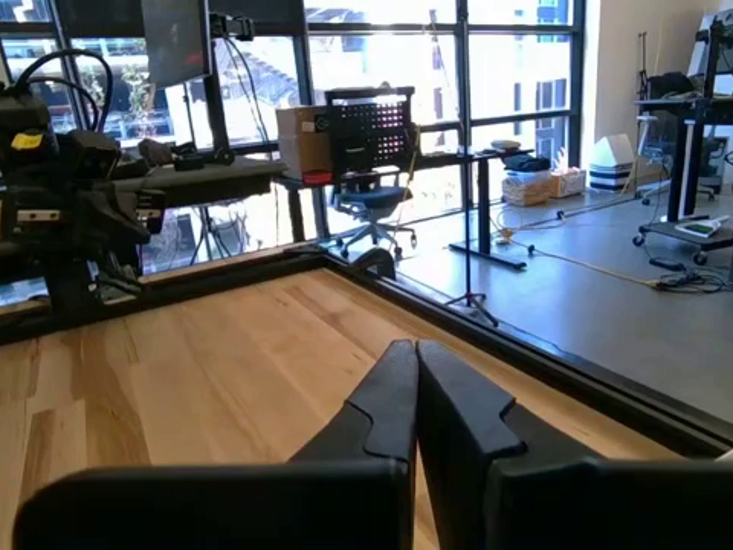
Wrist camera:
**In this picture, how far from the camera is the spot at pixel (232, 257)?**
35.5 inches.

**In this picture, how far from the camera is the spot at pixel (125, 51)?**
121.7 inches.

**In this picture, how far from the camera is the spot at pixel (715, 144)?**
141.7 inches.

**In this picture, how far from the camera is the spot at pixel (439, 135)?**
156.2 inches.

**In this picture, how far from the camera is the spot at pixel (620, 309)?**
100.5 inches.

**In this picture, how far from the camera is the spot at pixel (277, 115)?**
101.1 inches.

